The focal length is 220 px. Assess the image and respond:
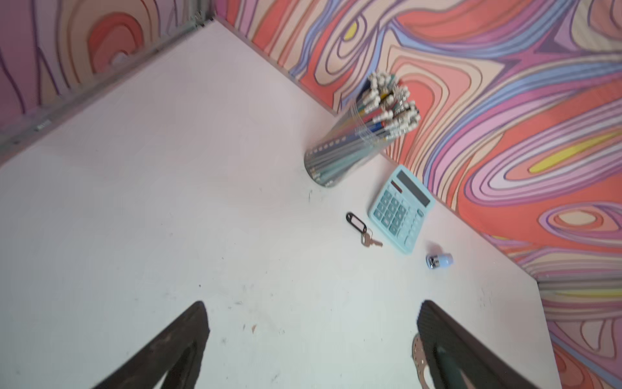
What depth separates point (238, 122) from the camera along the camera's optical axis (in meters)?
0.368

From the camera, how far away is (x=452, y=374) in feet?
0.256

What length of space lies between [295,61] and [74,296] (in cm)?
47.9

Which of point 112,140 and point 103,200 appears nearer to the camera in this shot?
point 103,200

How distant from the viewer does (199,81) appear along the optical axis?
0.362 meters

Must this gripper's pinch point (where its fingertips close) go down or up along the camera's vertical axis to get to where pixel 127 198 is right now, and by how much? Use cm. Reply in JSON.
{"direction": "up", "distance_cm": 4.3}

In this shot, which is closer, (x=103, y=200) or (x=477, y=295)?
(x=103, y=200)

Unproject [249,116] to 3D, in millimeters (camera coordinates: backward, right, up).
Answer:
(-384, -110, 124)

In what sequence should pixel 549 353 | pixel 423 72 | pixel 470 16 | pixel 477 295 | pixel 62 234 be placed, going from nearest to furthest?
pixel 62 234 → pixel 470 16 → pixel 423 72 → pixel 477 295 → pixel 549 353

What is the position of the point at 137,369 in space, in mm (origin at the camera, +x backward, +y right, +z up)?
(-61, -49, -47)

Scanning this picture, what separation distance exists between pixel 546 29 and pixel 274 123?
1.440 ft

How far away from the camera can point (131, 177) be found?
10.48 inches

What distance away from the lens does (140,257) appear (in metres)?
0.243

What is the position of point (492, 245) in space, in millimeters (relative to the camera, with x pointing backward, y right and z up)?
(-662, 549, -154)

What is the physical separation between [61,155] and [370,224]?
1.468 ft

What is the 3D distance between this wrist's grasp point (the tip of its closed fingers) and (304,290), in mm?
240

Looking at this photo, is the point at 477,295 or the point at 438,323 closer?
the point at 438,323

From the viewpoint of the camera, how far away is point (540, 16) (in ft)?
1.030

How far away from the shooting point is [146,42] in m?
0.360

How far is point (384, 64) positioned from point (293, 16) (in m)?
0.192

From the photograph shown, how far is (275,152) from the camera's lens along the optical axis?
38.2 cm

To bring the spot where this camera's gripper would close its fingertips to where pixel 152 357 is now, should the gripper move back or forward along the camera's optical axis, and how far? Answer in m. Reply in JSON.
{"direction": "back", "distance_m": 0.030}

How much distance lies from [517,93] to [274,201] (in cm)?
46.6

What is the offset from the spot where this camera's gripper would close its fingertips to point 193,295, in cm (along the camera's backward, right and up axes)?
(-15.9, -13.9, -6.3)

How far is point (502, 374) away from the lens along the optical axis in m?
0.060

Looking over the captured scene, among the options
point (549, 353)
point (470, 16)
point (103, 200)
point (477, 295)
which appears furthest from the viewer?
point (549, 353)

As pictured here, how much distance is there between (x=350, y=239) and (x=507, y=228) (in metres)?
0.535
